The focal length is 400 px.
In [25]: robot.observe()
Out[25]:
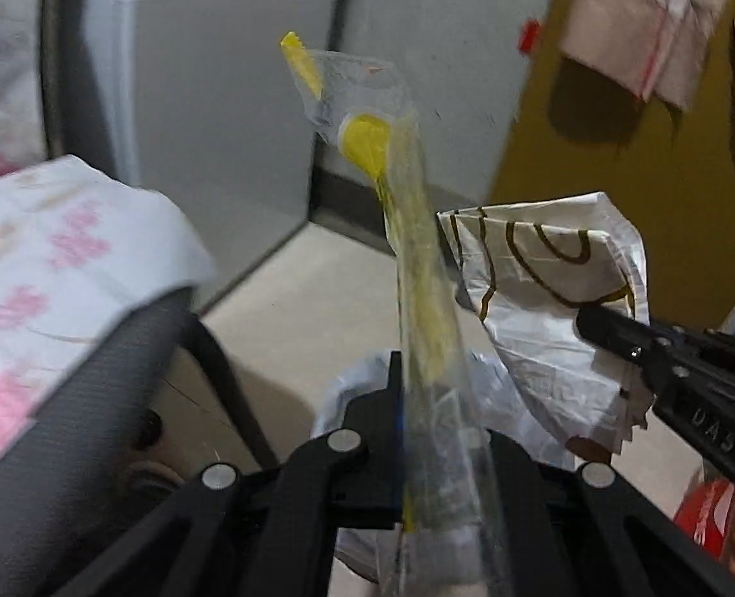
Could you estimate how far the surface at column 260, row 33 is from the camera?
54.3 cm

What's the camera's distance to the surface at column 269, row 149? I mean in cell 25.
74.5 cm

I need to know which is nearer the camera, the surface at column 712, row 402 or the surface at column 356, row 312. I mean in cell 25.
The surface at column 712, row 402

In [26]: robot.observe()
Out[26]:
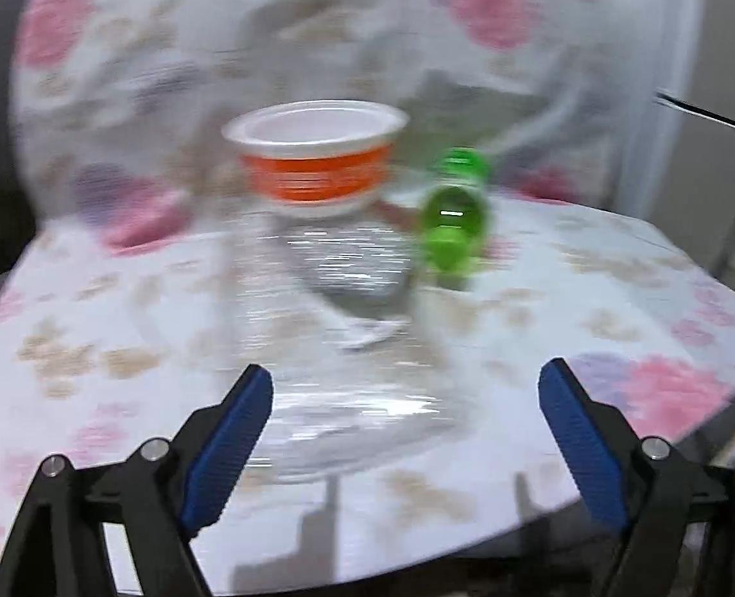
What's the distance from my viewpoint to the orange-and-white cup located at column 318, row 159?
27.1 cm

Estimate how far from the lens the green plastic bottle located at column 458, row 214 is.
30.3 cm

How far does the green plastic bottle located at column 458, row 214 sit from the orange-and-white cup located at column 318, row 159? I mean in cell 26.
11.8 cm

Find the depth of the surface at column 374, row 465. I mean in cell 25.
7.8 cm

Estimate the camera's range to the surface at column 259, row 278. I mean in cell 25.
88.9 cm

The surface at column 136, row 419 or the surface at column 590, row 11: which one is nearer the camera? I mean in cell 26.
The surface at column 136, row 419

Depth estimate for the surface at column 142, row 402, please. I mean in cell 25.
15.8 cm

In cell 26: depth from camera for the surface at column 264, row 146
26.2 cm

